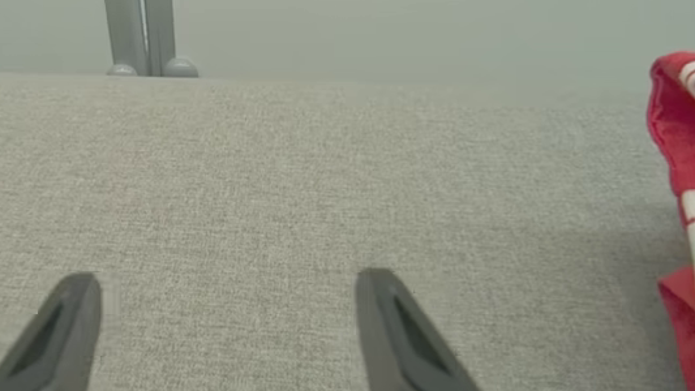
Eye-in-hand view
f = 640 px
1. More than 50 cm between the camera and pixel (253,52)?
Yes
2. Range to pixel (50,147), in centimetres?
30.3 cm
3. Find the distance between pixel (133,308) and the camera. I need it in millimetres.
216 mm
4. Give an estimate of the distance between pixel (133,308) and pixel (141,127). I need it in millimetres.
140 mm
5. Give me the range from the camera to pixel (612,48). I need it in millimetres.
726 mm
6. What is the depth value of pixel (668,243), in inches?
11.3 in
